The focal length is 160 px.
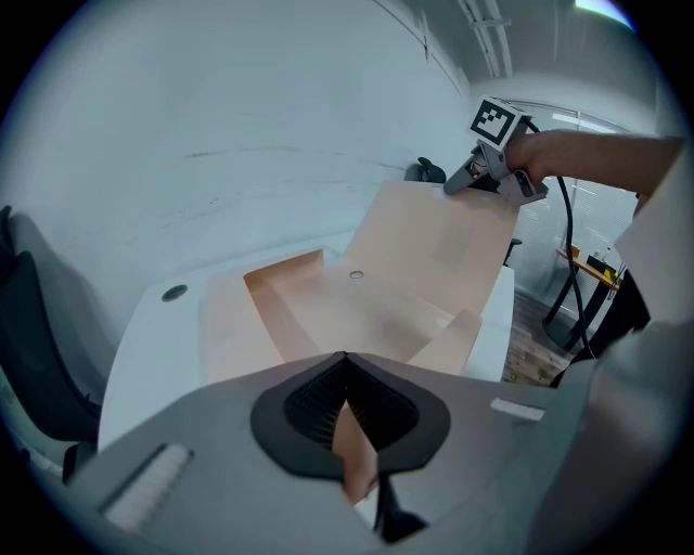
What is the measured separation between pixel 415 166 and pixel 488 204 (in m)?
0.888

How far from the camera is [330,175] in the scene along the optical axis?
56.9 cm

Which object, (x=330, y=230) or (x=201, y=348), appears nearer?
(x=201, y=348)

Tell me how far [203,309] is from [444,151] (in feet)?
5.801

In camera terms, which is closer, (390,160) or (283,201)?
(283,201)

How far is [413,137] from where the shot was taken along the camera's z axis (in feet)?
2.556

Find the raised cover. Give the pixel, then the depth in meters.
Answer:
(434, 240), 0.289 meters

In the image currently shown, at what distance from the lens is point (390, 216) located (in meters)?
0.358

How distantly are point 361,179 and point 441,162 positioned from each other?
999 mm

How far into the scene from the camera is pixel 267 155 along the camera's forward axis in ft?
1.333

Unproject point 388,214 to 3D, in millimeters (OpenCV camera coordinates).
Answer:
(99, -139, 363)

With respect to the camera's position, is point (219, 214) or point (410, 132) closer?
point (219, 214)

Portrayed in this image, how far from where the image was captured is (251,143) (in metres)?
0.361

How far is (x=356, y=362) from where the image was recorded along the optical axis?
0.091m

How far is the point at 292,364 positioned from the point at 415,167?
3.893ft

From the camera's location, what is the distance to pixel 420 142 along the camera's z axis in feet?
2.738

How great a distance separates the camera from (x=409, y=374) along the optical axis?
7.5 centimetres

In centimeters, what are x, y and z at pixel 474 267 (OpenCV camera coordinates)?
(21.9, -1.1, 23.7)
